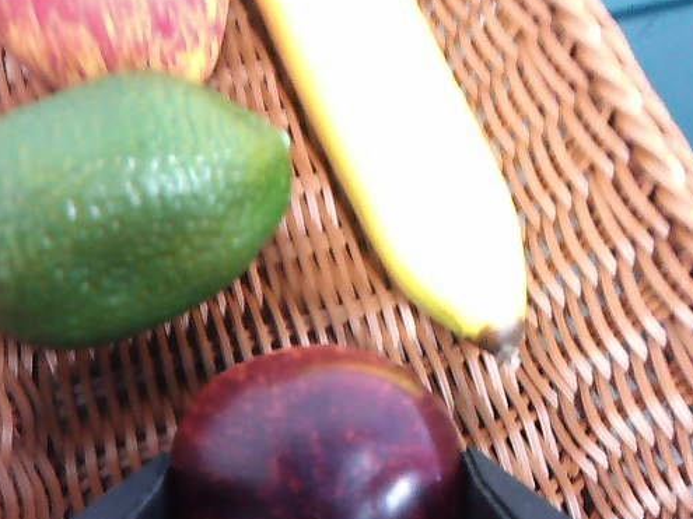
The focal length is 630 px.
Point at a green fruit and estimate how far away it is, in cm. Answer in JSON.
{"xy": [107, 206], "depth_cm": 13.4}
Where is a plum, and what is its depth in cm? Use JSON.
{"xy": [317, 497], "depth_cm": 9.8}
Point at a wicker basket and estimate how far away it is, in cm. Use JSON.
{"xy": [647, 329], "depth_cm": 15.1}
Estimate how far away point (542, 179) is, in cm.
17.2
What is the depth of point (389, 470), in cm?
10.0
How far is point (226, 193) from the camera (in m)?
0.144
